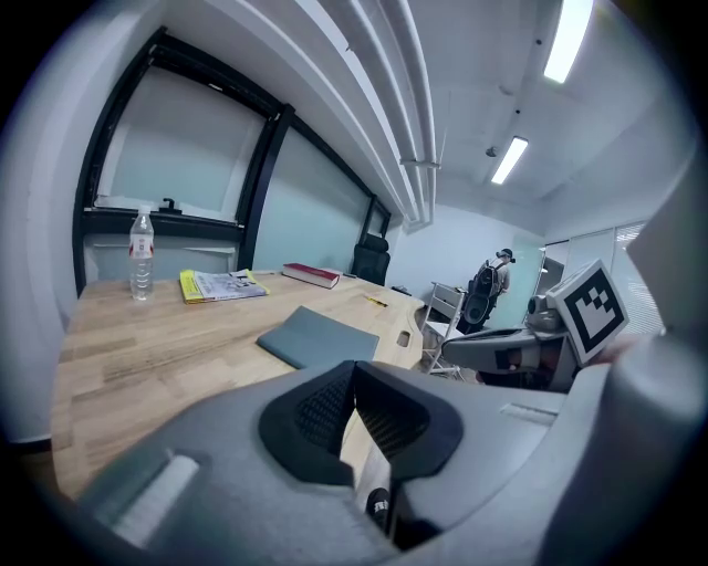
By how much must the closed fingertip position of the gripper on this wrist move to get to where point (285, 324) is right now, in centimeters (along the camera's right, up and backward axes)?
(-16.4, -4.7, -25.3)

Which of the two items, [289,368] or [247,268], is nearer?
[289,368]

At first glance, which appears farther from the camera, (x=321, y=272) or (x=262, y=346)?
(x=321, y=272)

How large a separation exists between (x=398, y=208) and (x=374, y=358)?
2.94 meters

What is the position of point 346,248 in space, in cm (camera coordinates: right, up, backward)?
(-9.8, 46.1, -230.6)

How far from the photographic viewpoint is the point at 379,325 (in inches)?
21.93

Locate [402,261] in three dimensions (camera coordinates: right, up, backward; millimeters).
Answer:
(1281, 522, -4315)

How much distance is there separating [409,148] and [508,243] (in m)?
4.04

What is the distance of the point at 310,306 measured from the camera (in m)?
0.55

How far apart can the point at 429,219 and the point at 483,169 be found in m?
1.77

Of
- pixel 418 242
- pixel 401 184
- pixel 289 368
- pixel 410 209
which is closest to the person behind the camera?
pixel 289 368

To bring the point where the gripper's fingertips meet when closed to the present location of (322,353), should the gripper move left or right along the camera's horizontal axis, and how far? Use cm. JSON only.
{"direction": "left", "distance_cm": 7.0}

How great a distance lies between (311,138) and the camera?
1.09m

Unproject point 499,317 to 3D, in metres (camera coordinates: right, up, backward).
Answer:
(3.642, -0.923, -3.355)

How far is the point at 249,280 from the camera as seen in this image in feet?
1.88

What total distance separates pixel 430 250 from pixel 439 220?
0.82 meters

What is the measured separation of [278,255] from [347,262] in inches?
50.30

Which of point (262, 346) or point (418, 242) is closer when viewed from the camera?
point (262, 346)

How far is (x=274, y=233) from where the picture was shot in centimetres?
120.6

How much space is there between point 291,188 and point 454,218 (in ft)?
13.53

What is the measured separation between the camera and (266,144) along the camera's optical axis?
2.621 ft

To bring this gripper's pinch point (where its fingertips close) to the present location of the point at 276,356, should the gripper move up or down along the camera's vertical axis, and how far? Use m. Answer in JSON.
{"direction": "down", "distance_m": 0.089}

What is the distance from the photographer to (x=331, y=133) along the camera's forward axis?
1064mm

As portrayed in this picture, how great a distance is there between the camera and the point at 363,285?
43.56 inches

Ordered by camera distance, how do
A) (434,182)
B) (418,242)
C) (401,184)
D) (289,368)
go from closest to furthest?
(289,368)
(434,182)
(401,184)
(418,242)

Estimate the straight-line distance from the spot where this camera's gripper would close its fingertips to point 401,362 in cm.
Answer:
32.1

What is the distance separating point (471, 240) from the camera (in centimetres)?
368.3
